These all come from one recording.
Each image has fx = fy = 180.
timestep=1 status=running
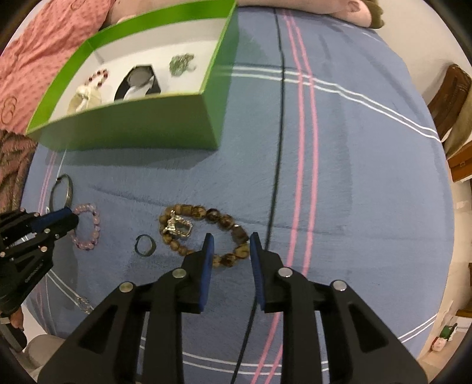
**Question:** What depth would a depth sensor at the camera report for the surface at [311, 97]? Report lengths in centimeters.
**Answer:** 17.0

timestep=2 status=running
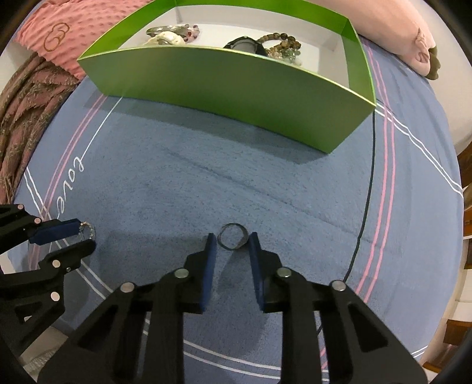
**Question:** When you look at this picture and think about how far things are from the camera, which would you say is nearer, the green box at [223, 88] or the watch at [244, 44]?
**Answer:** green box

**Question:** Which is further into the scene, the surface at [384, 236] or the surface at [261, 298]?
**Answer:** surface at [384, 236]

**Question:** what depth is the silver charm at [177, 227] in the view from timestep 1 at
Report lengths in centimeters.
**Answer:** 14.4

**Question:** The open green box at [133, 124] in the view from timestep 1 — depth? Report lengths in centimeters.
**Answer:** 12.1

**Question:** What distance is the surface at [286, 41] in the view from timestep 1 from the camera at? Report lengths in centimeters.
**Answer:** 19.9

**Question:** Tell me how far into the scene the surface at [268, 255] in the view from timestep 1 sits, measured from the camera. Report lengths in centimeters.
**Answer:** 9.3

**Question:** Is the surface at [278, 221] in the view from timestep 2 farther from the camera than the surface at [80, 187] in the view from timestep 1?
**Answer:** Nope.

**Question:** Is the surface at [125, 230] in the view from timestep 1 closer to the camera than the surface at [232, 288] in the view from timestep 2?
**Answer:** Nope.

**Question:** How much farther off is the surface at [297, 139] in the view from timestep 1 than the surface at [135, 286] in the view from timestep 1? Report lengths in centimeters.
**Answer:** 9.5

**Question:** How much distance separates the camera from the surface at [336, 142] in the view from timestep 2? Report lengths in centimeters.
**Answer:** 12.5

